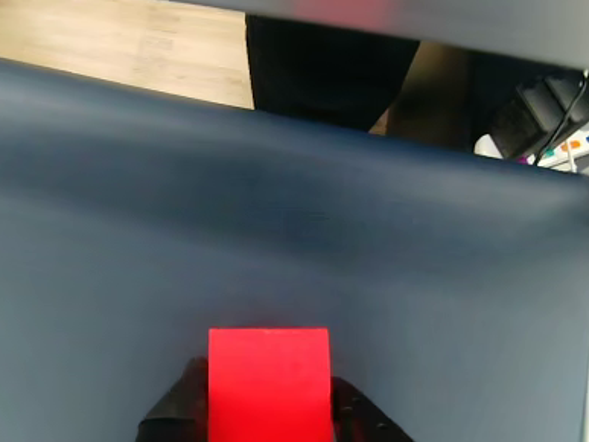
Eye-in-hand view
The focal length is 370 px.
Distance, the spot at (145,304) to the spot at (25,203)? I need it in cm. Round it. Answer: 7 centimeters.
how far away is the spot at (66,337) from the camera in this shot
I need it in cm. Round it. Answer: 14 centimeters.
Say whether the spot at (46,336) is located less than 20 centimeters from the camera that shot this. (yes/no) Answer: Yes.
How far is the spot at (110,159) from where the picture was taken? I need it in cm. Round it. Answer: 16 centimeters.
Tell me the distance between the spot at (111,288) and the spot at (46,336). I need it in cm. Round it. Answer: 3 centimeters.
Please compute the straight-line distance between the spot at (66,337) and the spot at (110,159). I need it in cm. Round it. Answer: 8 centimeters.
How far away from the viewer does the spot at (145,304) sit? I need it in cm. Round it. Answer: 14 centimeters.
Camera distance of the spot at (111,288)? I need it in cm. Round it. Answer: 14 centimeters.
